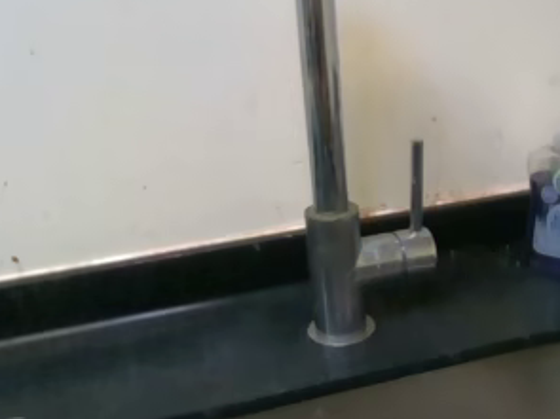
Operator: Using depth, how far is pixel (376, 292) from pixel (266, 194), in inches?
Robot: 4.8 inches
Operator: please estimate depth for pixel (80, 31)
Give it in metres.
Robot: 0.458 metres
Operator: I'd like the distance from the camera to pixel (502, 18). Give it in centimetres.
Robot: 51.5 centimetres
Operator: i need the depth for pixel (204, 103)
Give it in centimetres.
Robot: 48.6 centimetres
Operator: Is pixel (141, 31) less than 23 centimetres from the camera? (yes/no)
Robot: no
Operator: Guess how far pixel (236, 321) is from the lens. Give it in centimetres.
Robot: 49.1 centimetres
